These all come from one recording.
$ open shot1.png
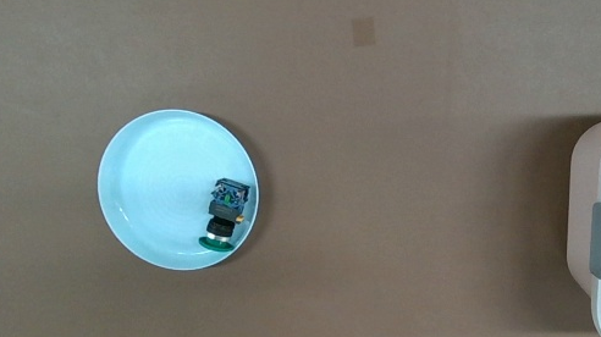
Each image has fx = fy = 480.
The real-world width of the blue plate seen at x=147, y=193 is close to 18.7 centimeters.
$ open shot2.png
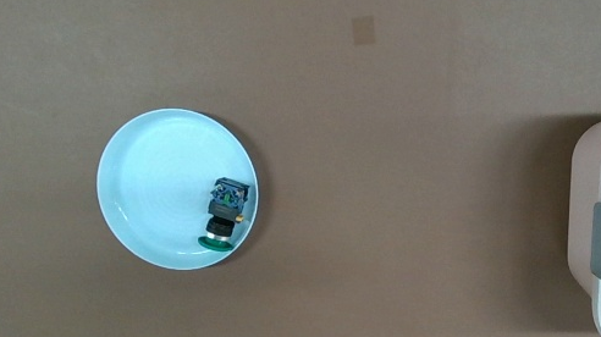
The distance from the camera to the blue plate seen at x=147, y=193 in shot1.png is 55.4 centimeters.
